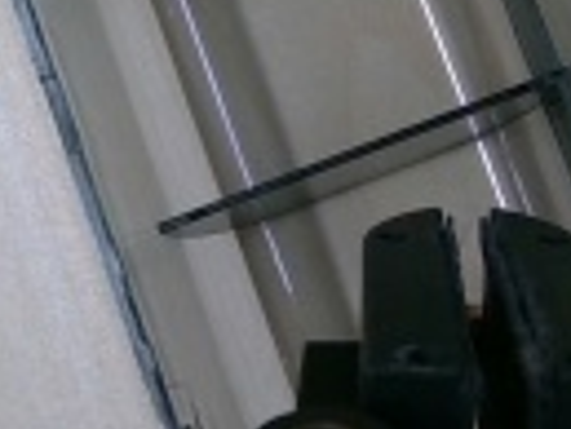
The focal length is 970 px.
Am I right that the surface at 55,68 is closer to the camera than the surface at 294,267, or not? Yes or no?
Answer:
Yes.
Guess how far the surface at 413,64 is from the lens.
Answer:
15.7 cm.
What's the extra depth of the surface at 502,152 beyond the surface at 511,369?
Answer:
7.6 cm.
